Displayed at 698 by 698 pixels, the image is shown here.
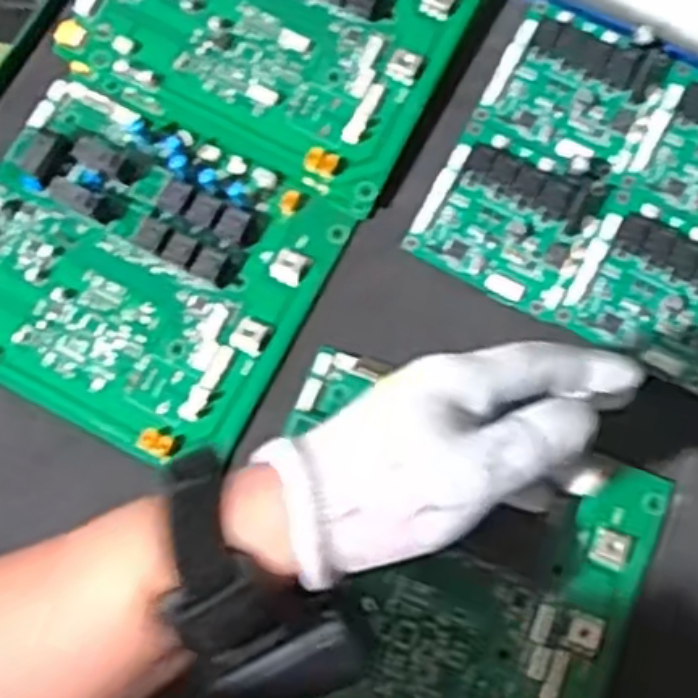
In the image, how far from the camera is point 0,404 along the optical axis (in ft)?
1.796

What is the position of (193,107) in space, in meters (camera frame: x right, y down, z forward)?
(-0.089, -0.139, 0.546)

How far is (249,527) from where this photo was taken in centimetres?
32.6

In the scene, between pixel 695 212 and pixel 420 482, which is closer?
pixel 420 482

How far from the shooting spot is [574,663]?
0.483m

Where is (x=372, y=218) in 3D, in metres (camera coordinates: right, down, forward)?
(0.014, -0.075, 0.545)

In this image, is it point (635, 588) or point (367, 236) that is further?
point (367, 236)

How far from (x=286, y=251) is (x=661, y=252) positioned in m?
0.209

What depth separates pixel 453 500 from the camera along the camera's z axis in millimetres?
325

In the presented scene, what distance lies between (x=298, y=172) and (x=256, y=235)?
0.045 metres

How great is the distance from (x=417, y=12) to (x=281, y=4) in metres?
0.079

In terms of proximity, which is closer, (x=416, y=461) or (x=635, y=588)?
(x=416, y=461)

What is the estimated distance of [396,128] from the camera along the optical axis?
0.537m

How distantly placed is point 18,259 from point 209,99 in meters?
0.141

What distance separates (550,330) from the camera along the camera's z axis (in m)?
0.525

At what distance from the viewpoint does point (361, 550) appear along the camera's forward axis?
325 mm

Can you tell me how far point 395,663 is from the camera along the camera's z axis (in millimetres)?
493

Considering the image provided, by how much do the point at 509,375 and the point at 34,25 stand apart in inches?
15.62

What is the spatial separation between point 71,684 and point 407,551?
114mm

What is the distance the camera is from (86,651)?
0.318 m

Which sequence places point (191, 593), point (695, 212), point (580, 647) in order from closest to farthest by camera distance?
point (191, 593) → point (580, 647) → point (695, 212)

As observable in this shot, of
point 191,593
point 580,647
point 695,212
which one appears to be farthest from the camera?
point 695,212

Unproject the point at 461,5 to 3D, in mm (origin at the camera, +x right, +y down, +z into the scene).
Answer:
(66, -201, 543)
